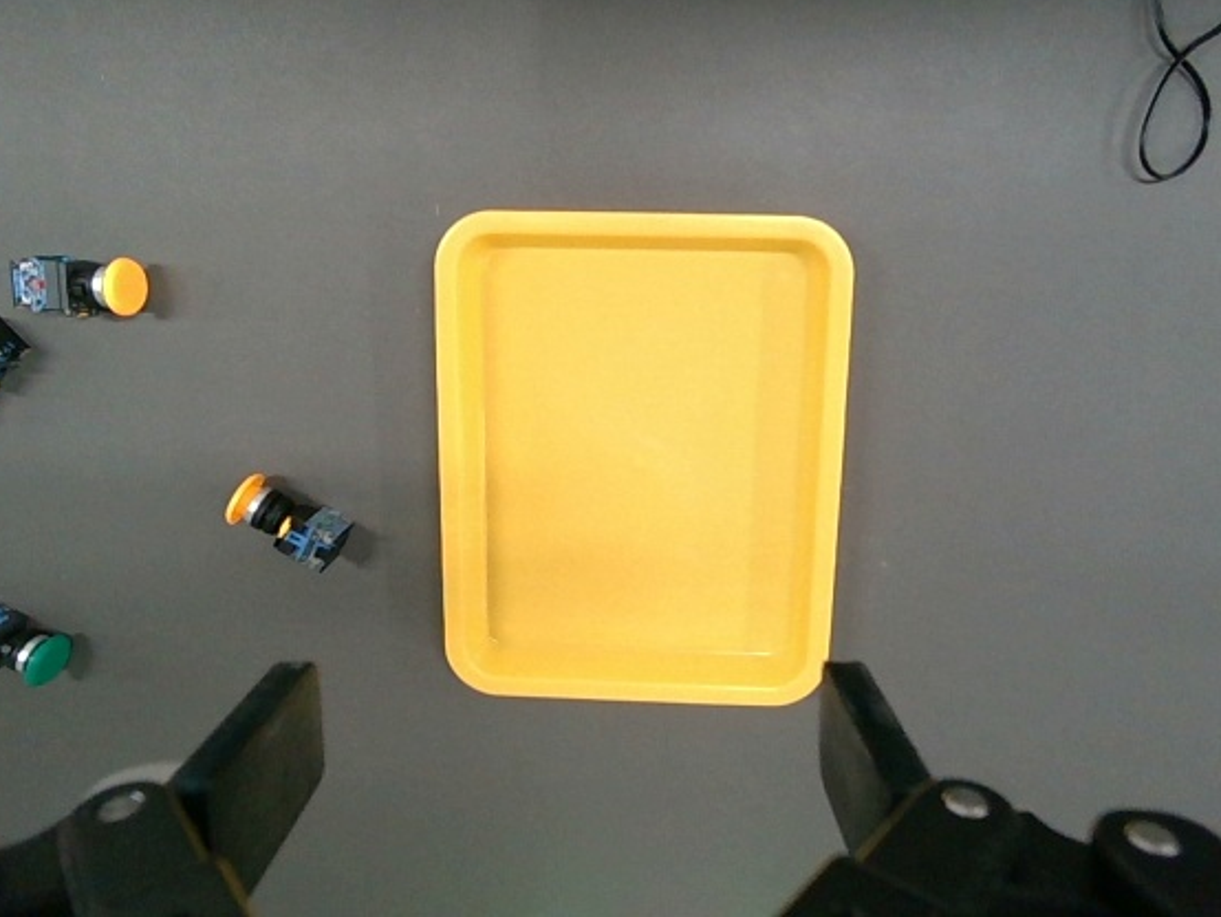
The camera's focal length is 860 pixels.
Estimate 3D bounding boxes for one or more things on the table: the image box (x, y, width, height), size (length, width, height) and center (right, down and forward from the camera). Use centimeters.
- yellow tray: [436, 212, 417, 493]; [33.2, 26.4, 3.1]; [2.0, 0.4, 58.3] cm

